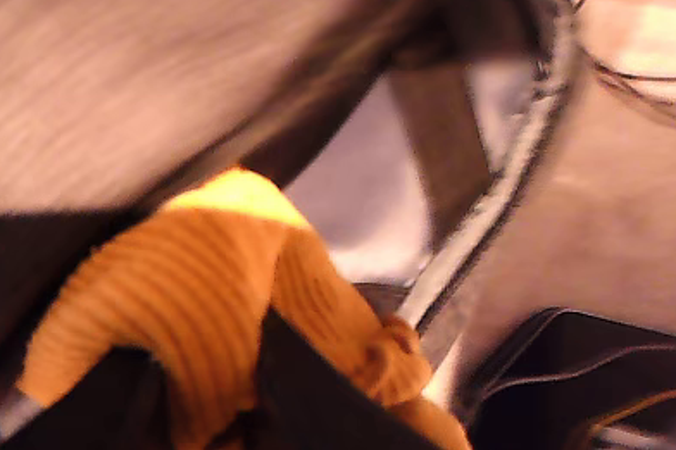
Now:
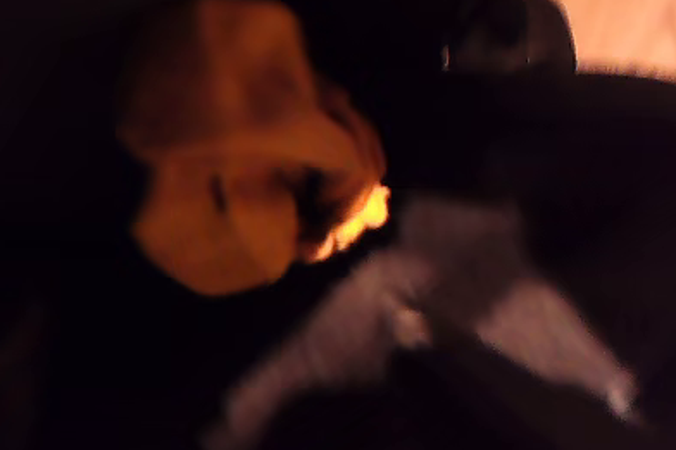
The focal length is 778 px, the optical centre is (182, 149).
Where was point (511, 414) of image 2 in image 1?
on the gripper
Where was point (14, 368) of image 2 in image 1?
on the gripper
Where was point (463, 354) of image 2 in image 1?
on the gripper
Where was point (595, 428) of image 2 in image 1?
on the gripper
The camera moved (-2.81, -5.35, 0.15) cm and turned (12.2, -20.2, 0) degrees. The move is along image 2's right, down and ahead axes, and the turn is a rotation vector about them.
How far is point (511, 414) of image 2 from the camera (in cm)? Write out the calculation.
Same point in image 1: it moves with the camera, so can't triangulate
Depth by eye: about 8.9 cm
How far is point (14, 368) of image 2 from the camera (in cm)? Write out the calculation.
Same point in image 1: it moves with the camera, so can't triangulate
Depth by eye: about 11.3 cm
